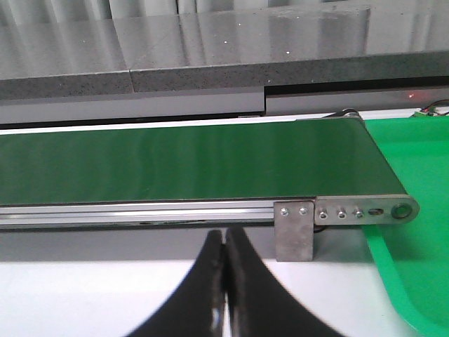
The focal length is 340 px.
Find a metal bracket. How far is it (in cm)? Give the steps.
Position in the image: (293, 217)
Endpoints: (275, 231), (313, 231)
Size in the image = 313 − 275 = 38 px
Real size ≈ 3.2 cm
Depth = focal length × real size / size in the image = 340 × 3.2 / 38 = 28.6 cm
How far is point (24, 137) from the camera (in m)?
0.43
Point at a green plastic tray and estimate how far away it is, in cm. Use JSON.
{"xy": [410, 252], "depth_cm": 30.5}
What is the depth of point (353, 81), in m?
0.55
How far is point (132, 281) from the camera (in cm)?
32.1
